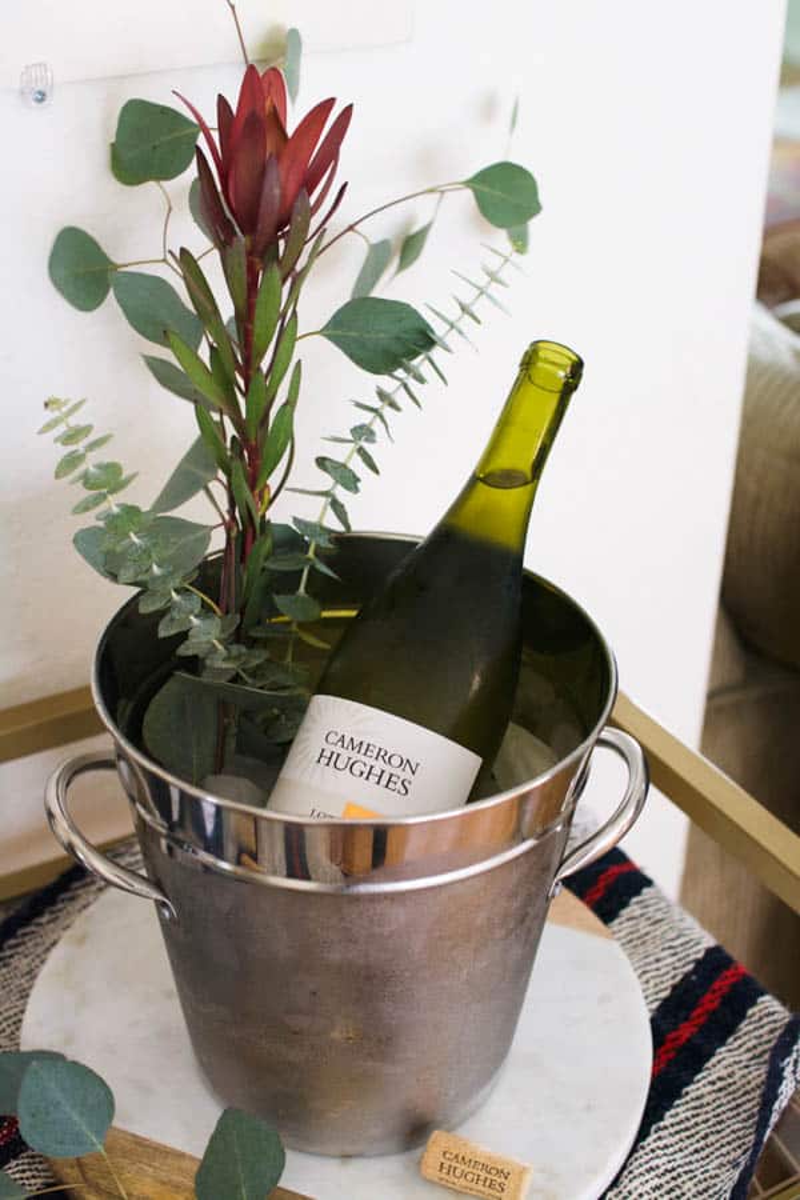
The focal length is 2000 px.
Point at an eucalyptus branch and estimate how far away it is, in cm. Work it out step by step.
Pixel: (404, 387)
Edge pixels: (292, 630), (511, 248)
Span in pixels = √((511 - 292)² + (630 - 248)²) = 440 px
Actual span ≈ 18.9 cm
Depth = focal length × actual span / span in pixels = 2000 × 18.9 / 440 = 85.9 cm
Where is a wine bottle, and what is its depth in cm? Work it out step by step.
Pixel: (434, 638)
Edge pixels: (350, 814), (570, 350)
Span in pixels = √((570 - 350)² + (814 - 350)²) = 514 px
Actual span ≈ 23.1 cm
Depth = focal length × actual span / span in pixels = 2000 × 23.1 / 514 = 89.9 cm
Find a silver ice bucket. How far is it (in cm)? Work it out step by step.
Pixel: (362, 903)
Edge pixels: (202, 1063), (602, 636)
Span in pixels = √((602 - 202)² + (1063 - 636)²) = 585 px
Actual span ≈ 23.2 cm
Depth = focal length × actual span / span in pixels = 2000 × 23.2 / 585 = 79.3 cm
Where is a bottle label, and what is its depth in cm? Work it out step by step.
Pixel: (371, 766)
Edge pixels: (286, 763), (478, 771)
Span in pixels = √((478 - 286)² + (771 - 763)²) = 192 px
Actual span ≈ 7.7 cm
Depth = focal length × actual span / span in pixels = 2000 × 7.7 / 192 = 80.2 cm
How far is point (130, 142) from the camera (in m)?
0.876
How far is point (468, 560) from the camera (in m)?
0.917
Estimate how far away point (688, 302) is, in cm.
113.7
